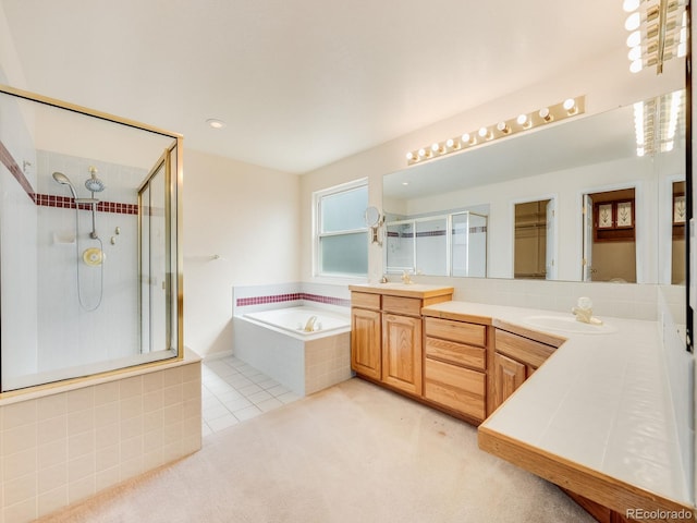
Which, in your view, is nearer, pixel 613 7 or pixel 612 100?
pixel 613 7

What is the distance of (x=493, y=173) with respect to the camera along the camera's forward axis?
7.66ft

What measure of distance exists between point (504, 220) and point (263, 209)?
2.87 meters

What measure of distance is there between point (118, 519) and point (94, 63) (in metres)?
2.54

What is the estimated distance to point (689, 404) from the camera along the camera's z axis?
52cm

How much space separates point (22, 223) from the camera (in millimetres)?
1838

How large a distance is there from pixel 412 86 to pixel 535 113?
0.88m

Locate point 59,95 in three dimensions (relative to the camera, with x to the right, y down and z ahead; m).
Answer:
(-2.14, -1.23, 2.21)

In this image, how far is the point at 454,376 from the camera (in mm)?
2104

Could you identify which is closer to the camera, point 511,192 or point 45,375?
point 45,375

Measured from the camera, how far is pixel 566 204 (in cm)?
197

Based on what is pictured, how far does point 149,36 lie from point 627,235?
2948 millimetres

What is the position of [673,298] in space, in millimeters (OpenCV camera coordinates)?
(1085, 122, 995)

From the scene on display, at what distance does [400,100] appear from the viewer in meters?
2.32

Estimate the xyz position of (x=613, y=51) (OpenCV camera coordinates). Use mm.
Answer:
(1582, -1251, 1779)

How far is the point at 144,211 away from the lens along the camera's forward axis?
2.55 m

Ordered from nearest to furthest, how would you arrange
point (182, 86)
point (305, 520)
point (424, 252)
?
point (305, 520)
point (182, 86)
point (424, 252)

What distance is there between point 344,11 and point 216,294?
3.05 metres

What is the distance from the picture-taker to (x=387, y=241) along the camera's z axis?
10.3ft

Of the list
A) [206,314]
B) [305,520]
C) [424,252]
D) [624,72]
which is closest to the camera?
[305,520]

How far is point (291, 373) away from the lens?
2703 mm

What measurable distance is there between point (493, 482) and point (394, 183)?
2.45 metres

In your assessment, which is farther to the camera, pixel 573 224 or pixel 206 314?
pixel 206 314
